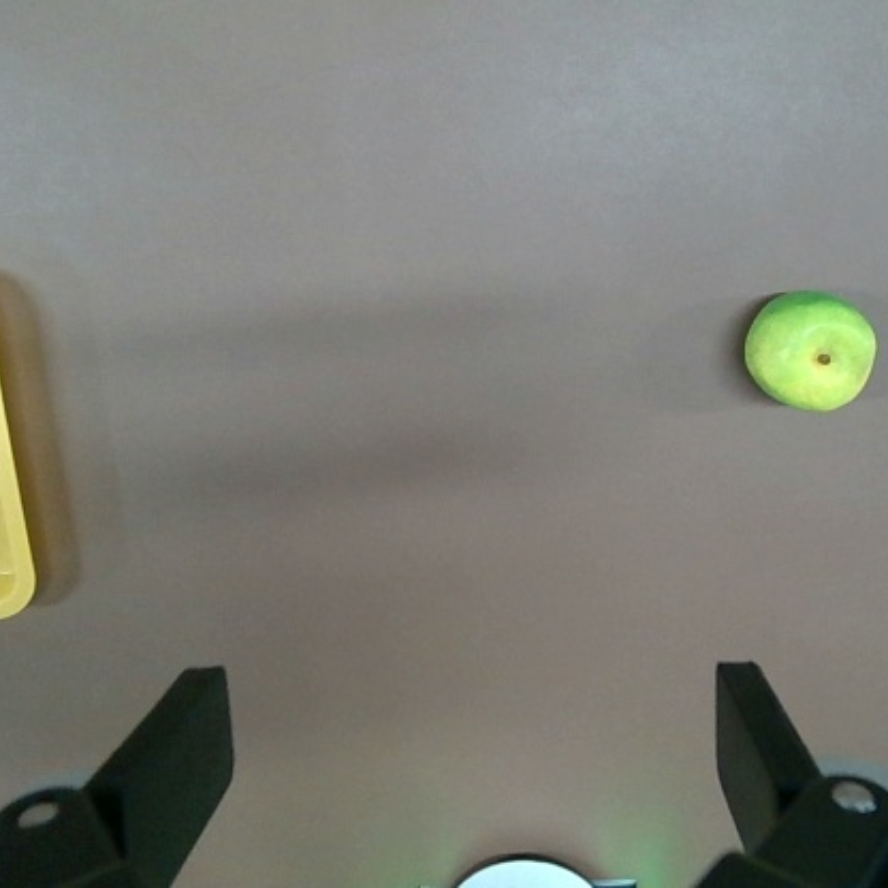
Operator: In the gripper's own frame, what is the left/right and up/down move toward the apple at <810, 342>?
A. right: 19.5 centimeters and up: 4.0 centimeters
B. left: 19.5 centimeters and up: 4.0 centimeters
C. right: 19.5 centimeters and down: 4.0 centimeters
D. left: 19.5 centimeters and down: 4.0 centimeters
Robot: A
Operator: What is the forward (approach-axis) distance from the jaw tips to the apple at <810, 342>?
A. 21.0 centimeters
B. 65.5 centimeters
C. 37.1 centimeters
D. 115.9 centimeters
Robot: C
